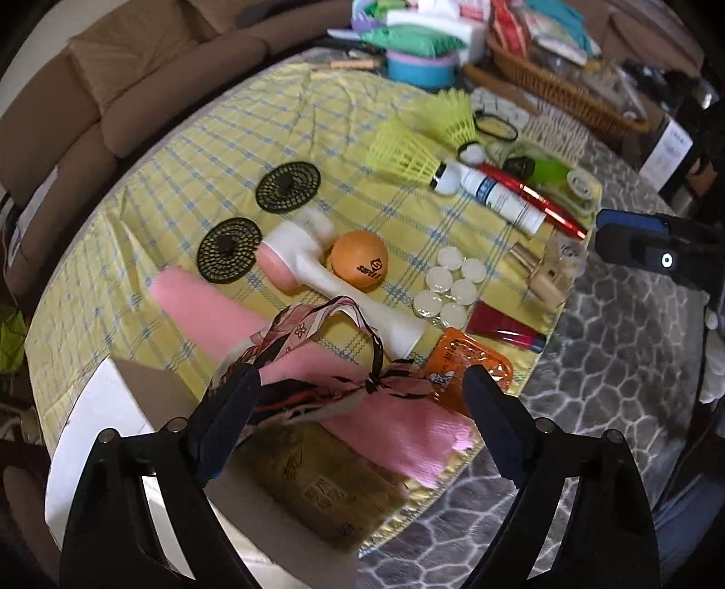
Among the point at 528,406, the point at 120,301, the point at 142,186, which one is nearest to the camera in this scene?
the point at 528,406

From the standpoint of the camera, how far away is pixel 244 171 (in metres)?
0.264

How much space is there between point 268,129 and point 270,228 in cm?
16.6

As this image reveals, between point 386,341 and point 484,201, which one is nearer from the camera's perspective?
point 386,341

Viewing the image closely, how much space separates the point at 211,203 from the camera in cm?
25.1

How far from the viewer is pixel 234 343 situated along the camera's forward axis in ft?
0.553

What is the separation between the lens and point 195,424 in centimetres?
6.6

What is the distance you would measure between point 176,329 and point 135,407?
104 millimetres

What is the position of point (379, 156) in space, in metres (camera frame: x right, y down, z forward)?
(0.016, -0.108, 0.204)

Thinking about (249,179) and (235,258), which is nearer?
(235,258)

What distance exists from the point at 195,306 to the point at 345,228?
5.20 inches

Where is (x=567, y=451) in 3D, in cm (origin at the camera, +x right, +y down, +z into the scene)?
(5.8, 4.4, 5.2)

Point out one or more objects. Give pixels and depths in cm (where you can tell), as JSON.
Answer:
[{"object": "pink towel roll", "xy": [213, 313], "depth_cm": 17.8}, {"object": "white brush", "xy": [313, 267], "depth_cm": 17.8}, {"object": "gold packet", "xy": [326, 480], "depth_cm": 12.6}, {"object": "patterned scarf", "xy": [295, 335], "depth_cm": 16.6}, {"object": "yellow checked cloth", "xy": [190, 190], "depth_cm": 26.4}, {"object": "white box", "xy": [104, 408]}]

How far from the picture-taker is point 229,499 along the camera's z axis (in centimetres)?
9.4

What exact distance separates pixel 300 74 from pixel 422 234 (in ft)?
1.226

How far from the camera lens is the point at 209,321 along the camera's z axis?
17.5 cm

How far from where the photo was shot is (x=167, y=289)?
7.08 inches

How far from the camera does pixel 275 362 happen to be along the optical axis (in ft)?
0.530
